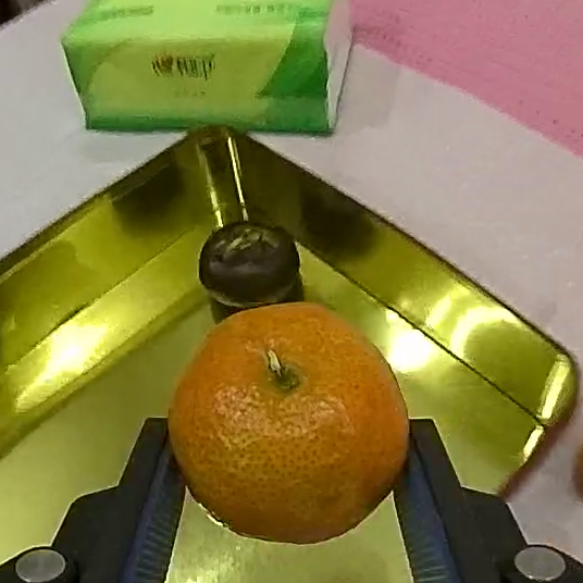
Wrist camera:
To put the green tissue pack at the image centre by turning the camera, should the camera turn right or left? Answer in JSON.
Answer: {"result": "left"}
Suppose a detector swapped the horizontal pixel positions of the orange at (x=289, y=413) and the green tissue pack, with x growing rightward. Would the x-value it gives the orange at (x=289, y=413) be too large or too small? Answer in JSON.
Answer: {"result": "too small"}
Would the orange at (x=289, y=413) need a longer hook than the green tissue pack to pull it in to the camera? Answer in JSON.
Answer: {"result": "no"}
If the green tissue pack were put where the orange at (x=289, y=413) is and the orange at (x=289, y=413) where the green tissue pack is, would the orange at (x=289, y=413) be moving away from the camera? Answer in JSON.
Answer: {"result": "yes"}
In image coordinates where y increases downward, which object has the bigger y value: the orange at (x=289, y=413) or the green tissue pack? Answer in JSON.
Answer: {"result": "the orange"}
